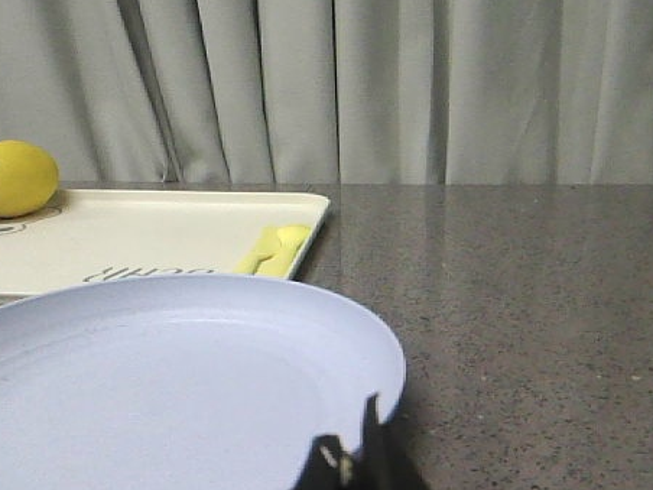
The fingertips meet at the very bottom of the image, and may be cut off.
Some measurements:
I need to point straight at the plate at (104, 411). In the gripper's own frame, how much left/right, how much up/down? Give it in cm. left: 11.3 / down: 9.4
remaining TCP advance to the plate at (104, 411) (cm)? 18.6
